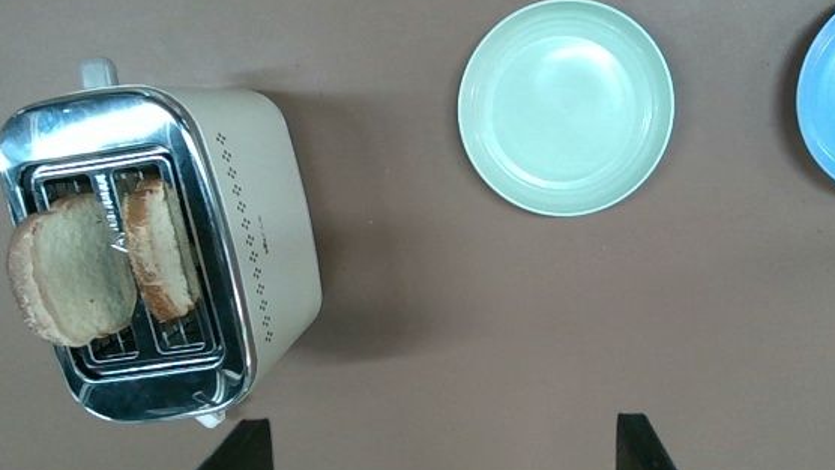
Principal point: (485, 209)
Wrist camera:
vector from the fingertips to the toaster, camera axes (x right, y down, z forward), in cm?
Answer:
-24.9, -11.3, 23.3
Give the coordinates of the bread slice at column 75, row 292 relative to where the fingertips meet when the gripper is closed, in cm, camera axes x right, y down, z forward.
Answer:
-27.5, -0.4, 23.7
